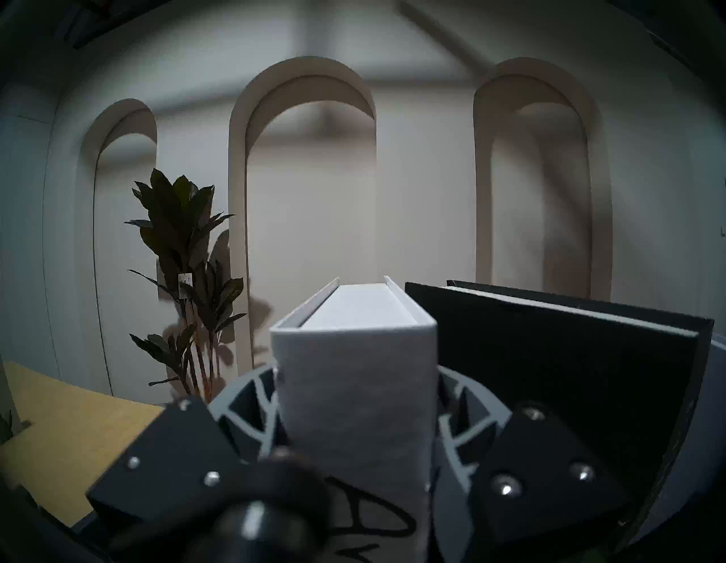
Which is nearest the camera out of the point at x=420, y=378 and the point at x=89, y=292? -> point at x=420, y=378
Straight-line distance, the point at x=141, y=61 to the point at x=567, y=141, in meters? Number only. -> 2.77
What's the depth of the point at x=562, y=273 in this frame, in meters? Number only. -> 1.50
How far does the camera sit from the point at x=567, y=141, in meters? Number only. -> 1.43
